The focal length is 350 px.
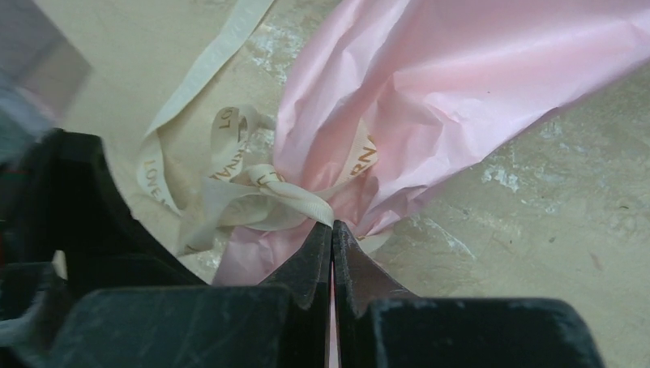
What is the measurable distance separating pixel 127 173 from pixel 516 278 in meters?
0.351

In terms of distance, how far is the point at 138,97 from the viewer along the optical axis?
1.093 ft

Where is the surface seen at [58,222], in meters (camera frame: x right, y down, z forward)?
(-0.106, 0.015, 0.142)

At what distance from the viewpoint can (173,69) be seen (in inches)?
12.98

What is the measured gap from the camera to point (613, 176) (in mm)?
267

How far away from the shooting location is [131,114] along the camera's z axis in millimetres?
333

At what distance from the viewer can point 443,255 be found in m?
0.284

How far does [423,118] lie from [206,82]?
22.4cm

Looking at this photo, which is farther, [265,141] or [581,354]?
[265,141]

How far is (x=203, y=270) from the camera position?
314 mm

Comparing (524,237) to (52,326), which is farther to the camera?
(524,237)

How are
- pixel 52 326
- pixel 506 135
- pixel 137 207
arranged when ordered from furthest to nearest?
pixel 137 207 → pixel 506 135 → pixel 52 326

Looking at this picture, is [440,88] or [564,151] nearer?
[440,88]

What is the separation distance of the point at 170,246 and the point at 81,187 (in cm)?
19.7

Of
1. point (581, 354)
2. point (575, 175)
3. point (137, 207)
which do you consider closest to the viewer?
point (581, 354)

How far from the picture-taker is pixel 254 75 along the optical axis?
317 millimetres

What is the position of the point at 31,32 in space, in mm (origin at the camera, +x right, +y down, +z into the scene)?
(-62, -32, 76)

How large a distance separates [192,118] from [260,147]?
0.071 m

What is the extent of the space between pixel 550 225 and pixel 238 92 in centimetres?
28.6

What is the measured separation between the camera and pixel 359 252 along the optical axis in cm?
10.3

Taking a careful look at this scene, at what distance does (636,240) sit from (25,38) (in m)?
0.364

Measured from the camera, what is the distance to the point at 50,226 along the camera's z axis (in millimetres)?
135

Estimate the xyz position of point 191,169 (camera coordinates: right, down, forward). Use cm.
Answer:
(-12.0, -1.3, 32.1)
